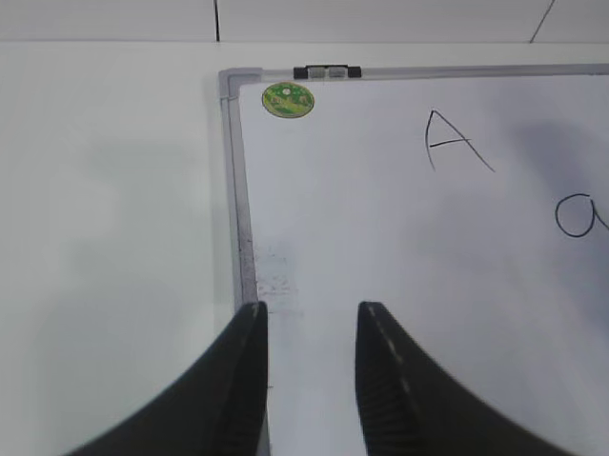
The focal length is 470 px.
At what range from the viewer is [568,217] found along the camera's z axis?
0.444m

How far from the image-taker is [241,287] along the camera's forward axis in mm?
369

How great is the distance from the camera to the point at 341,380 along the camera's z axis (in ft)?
1.094

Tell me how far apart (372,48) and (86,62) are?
0.337 m

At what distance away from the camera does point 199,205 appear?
41.6cm

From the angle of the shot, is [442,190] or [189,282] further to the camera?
[442,190]

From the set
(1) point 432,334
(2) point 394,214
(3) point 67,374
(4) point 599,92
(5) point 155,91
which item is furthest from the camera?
(4) point 599,92

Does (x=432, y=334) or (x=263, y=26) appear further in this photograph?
(x=263, y=26)

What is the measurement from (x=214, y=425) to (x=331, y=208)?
0.358 m

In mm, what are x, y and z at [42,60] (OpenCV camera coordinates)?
(-287, -184, 512)

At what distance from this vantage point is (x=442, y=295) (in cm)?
38.1

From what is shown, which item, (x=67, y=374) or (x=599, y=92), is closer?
(x=67, y=374)

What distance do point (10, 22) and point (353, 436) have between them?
56.1 centimetres

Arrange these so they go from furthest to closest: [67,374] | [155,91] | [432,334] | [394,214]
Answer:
1. [155,91]
2. [394,214]
3. [432,334]
4. [67,374]

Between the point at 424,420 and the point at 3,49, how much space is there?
61.1 centimetres

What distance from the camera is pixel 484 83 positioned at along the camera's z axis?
555 mm

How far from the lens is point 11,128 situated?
44.9cm

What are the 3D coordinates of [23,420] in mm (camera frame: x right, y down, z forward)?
(-179, 123, 305)

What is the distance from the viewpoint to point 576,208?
452mm

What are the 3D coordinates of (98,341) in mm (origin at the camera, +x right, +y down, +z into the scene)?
(-146, 80, 339)

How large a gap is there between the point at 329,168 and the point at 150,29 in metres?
0.290

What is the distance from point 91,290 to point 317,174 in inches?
8.58

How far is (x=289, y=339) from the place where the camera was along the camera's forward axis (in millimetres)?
347
